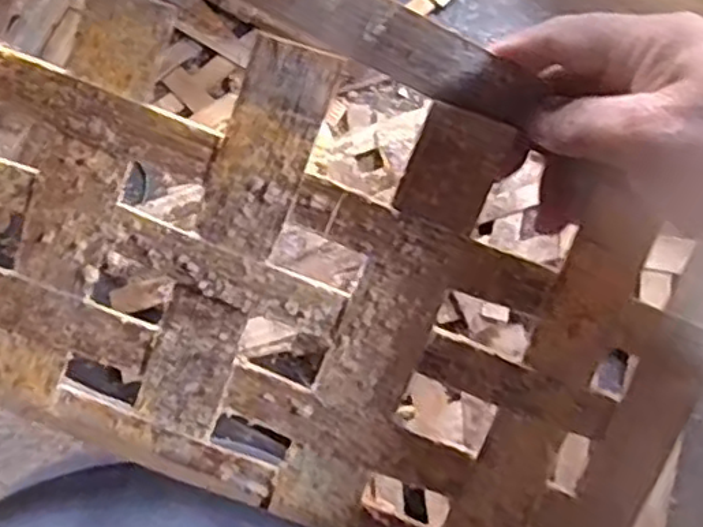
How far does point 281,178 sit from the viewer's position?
0.353m

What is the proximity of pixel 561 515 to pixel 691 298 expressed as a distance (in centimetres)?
12.4

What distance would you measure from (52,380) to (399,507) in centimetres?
18.9

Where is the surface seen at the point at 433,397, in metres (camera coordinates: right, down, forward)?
(0.038, 0.064, 0.398)

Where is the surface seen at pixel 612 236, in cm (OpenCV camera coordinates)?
(11.6, -1.4, 37.2)

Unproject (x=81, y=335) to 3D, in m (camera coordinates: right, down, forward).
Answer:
(-0.139, 0.037, 0.385)

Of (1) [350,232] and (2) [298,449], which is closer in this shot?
(1) [350,232]

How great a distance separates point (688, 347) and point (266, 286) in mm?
196

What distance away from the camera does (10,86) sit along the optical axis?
1.080 ft

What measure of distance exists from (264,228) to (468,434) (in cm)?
14.3

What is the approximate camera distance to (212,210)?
0.360m

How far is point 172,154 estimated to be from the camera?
35.0 centimetres

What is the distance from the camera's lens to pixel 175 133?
1.134ft

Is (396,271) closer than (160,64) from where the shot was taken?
No

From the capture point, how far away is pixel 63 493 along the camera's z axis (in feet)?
1.301

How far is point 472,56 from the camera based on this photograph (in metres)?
0.338

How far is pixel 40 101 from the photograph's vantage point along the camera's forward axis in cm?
33.5

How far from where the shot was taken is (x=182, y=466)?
0.408 meters

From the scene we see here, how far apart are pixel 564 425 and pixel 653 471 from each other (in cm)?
4.8

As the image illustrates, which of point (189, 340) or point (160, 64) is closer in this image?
point (160, 64)

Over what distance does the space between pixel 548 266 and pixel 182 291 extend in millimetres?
174
